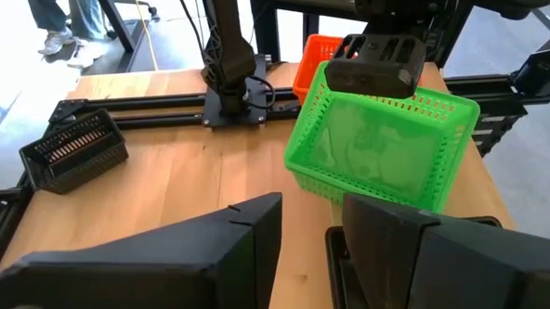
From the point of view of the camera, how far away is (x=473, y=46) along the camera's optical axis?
1819mm

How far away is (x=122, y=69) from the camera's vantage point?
1983 mm

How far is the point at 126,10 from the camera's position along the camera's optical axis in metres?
2.452

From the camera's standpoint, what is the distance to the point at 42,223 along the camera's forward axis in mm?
527

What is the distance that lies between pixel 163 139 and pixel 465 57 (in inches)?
73.43

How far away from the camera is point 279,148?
0.594 m

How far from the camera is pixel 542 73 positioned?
52.8 cm

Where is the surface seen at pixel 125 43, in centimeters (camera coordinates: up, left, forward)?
(73.9, 98.7, 201.9)

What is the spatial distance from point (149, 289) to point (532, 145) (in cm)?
175.5

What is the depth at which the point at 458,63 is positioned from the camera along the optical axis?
1723 millimetres

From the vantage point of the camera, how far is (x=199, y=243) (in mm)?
52

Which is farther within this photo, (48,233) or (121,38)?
(121,38)

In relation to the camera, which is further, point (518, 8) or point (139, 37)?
point (139, 37)

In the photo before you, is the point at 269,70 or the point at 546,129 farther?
the point at 546,129

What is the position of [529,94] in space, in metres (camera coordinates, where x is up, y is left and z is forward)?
(0.119, -0.500, 0.568)

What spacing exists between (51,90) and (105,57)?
48.4 cm

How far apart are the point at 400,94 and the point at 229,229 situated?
0.159 meters
